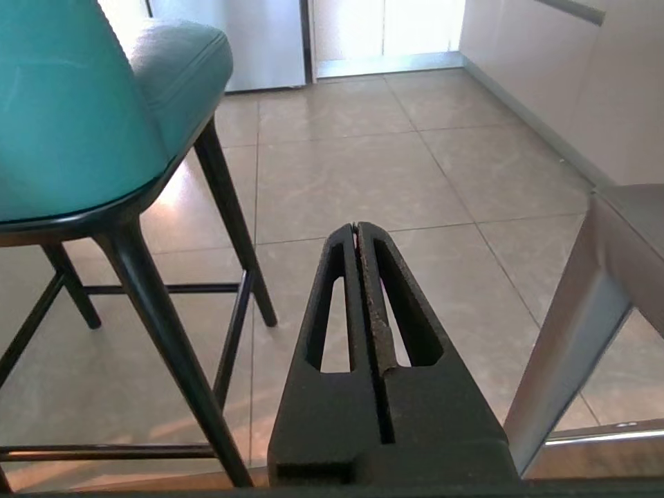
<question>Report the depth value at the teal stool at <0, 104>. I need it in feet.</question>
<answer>0.9</answer>
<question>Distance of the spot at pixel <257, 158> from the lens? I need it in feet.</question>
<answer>5.1</answer>
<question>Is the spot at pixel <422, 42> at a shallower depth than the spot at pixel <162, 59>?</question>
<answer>No.</answer>
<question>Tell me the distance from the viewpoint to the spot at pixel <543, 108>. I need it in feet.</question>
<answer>4.8</answer>
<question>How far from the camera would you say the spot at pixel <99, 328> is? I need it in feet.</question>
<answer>3.2</answer>
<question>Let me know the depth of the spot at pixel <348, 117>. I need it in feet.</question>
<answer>5.9</answer>
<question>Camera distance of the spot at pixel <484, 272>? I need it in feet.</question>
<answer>3.5</answer>
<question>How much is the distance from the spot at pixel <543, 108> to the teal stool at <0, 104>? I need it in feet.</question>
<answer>5.1</answer>
